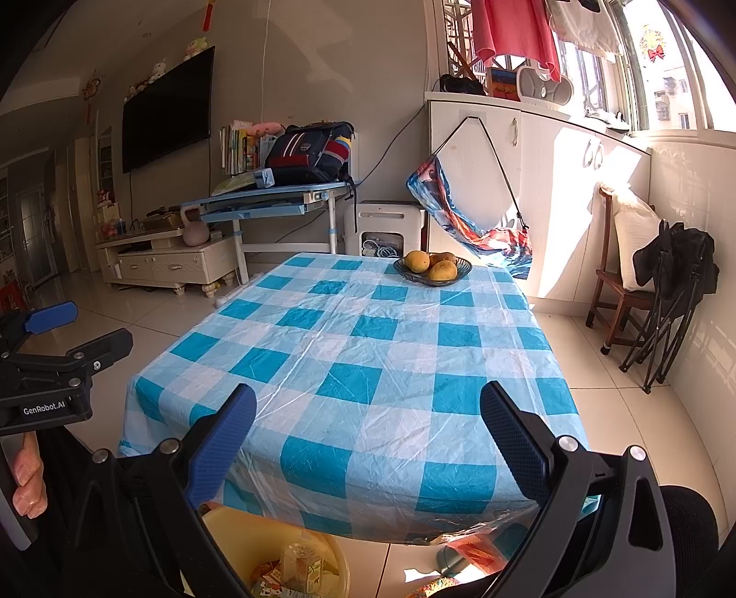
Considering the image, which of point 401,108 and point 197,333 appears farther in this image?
point 401,108

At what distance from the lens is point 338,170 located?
1.057 meters

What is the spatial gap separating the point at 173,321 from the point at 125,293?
99.8 cm

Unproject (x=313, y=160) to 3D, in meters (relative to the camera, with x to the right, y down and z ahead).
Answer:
(-0.212, -0.579, 0.987)

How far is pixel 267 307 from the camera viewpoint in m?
0.434

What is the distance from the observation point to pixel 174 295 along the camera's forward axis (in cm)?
157.4

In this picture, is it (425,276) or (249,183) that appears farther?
(249,183)

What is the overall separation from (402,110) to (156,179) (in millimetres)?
1962

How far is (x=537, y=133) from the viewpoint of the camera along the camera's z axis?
0.891m

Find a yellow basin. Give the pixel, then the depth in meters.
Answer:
(239, 533), 0.305 meters

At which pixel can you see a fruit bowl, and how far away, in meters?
(433, 268), 0.505 meters

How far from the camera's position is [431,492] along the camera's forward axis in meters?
0.173

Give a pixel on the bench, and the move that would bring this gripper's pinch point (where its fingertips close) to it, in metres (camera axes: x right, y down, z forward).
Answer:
[359,368], offset (-0.011, 0.028, 0.174)

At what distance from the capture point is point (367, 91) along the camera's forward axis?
3.840 feet

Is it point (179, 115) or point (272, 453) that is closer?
point (272, 453)

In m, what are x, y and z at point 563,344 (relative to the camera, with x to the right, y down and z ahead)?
(0.856, 0.159, 1.024)

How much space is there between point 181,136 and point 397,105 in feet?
4.935

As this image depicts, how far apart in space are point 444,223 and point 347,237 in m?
0.458

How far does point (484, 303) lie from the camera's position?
0.433m

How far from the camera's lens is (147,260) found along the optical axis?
59.86 inches

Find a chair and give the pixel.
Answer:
(619, 295)

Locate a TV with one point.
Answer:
(167,108)
